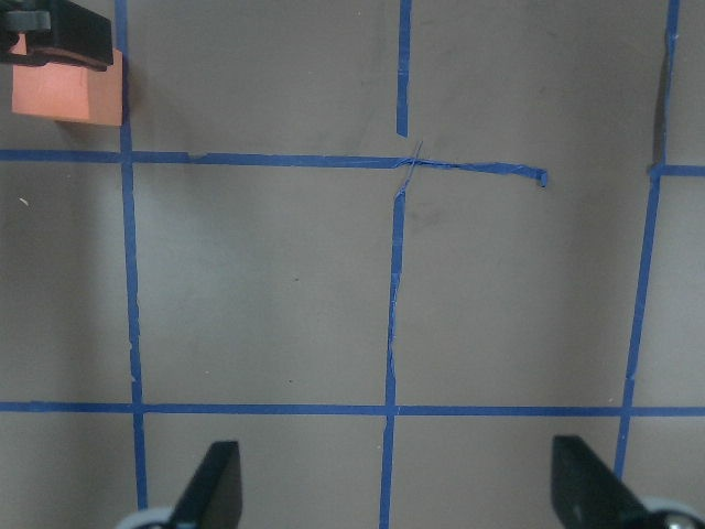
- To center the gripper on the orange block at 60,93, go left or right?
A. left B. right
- A. left
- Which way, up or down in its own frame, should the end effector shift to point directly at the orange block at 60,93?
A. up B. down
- A. up
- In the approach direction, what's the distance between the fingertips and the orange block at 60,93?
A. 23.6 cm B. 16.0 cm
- A. 23.6 cm
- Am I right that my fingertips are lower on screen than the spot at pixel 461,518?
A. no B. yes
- A. no
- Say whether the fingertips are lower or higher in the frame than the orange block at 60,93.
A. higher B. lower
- B. lower
